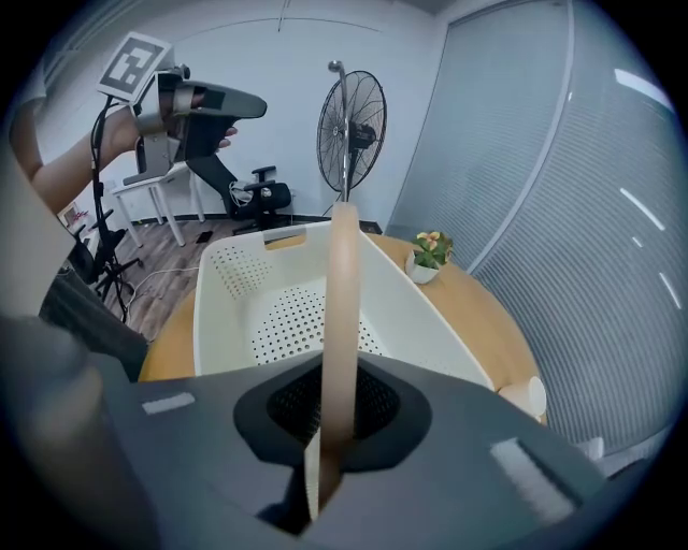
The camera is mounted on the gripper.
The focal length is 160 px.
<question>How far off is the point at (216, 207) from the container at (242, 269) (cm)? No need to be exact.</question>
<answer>Around 197 centimetres, point to point.</answer>
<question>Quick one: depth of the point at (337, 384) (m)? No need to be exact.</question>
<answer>0.06 metres, roughly.</answer>
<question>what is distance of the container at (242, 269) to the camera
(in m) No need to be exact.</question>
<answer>0.24 metres.</answer>
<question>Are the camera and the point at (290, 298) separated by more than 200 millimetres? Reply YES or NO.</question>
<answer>YES.</answer>
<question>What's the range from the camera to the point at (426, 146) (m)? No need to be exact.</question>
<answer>Its depth is about 1.00 metres.</answer>
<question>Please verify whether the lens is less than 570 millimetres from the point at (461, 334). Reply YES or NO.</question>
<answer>YES.</answer>
